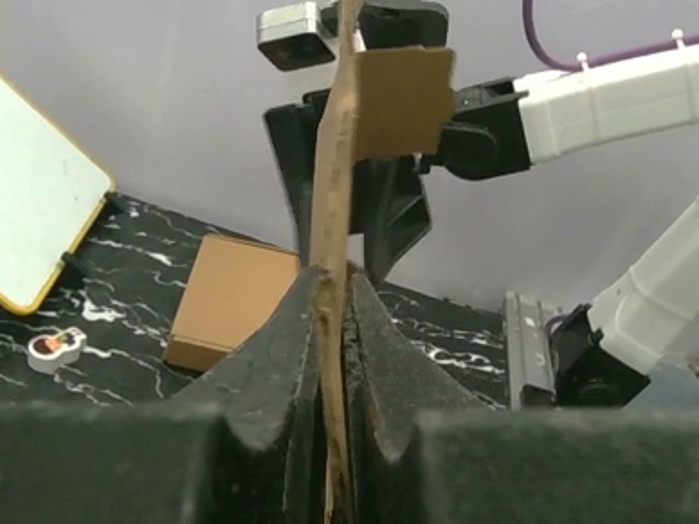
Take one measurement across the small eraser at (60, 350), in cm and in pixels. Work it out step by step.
True size ≈ 4.8 cm
Edge pixels: (27, 360), (84, 344)
Size in pixels = √((84 − 27)² + (360 − 344)²) = 59 px
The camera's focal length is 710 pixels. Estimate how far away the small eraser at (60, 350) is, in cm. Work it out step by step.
Distance = focal length × true size ÷ size in pixels = 710 × 4.8 ÷ 59 = 57.8 cm
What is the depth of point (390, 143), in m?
0.440
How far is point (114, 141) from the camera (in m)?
0.942
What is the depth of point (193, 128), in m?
0.914
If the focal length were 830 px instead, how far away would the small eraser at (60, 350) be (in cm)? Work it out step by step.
Distance = focal length × true size ÷ size in pixels = 830 × 4.8 ÷ 59 = 67.5 cm
